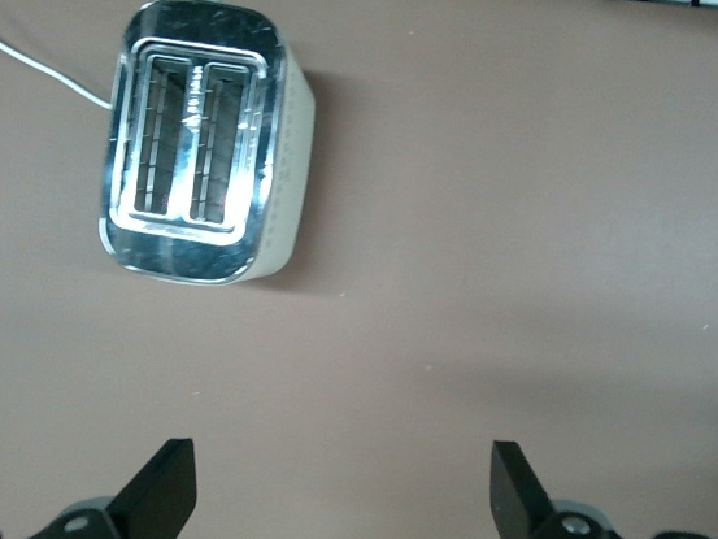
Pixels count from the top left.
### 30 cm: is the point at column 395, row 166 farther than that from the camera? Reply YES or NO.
YES

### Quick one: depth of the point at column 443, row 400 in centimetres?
about 62.4 cm

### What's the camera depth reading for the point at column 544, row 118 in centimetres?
about 60.3 cm

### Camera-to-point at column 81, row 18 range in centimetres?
about 63.8 cm

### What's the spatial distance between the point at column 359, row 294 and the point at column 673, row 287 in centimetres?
about 38.5 cm

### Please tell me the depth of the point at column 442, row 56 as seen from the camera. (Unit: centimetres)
about 60.9 cm

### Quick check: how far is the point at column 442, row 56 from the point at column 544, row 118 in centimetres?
about 14.5 cm

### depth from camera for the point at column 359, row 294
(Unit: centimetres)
about 62.6 cm

